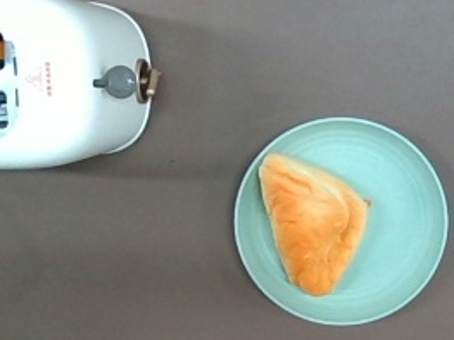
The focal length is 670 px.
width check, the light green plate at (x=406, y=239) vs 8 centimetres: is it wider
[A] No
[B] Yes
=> B
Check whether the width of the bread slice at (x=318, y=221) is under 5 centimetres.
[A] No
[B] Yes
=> A
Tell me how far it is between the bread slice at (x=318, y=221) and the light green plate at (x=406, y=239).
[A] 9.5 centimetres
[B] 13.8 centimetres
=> A
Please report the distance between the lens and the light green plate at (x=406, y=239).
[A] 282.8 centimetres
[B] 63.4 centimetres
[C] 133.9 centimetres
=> B
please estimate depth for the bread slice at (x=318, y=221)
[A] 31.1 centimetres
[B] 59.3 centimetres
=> B
